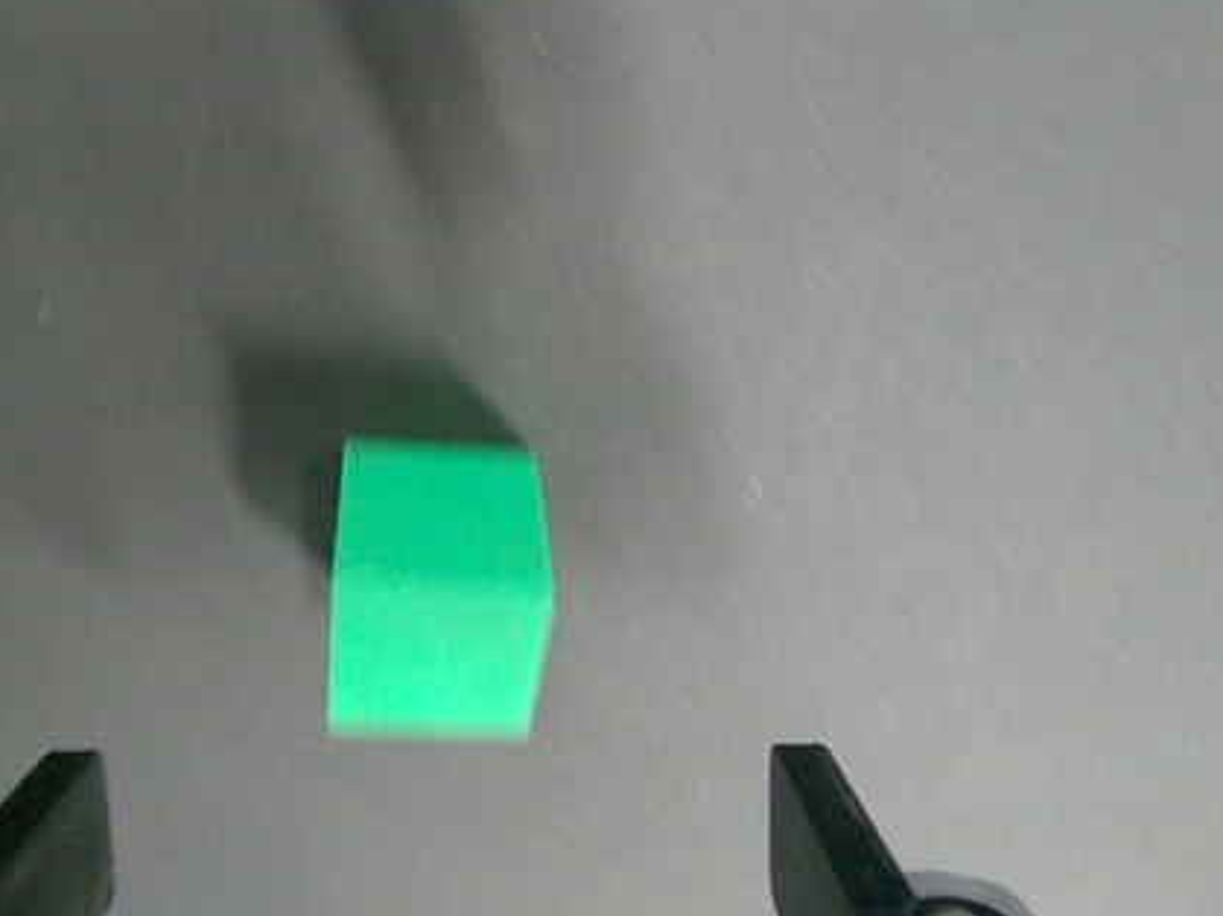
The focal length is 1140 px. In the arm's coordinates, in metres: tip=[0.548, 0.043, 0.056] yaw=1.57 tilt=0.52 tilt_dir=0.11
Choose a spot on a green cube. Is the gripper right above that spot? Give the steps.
Green cube: pixel (442, 587)
Where the gripper would land: (438, 667)
Offset right in the image ~ 0.001 m
Offset up in the image ~ 0.017 m
Image right, in the arm's axes = (cos(yaw), sin(yaw)) = (cos(1.57), sin(1.57)) = (0.001, 1.000)
Image up, in the arm's axes = (-sin(yaw), cos(yaw)) = (-1.000, 0.001)
Move = offset right * image right + offset up * image up = 0.001 * (0.001, 1.000) + 0.017 * (-1.000, 0.001) = (-0.017, 0.001) m
Target = tip + move = (0.548, 0.043) + (-0.017, 0.001) = (0.531, 0.044) m
Length of the move = sqrt((-0.017)**2 + 0.001**2) = 0.017 m
Lined up (within 0.02 m)? 0.017 < 0.02, so yes
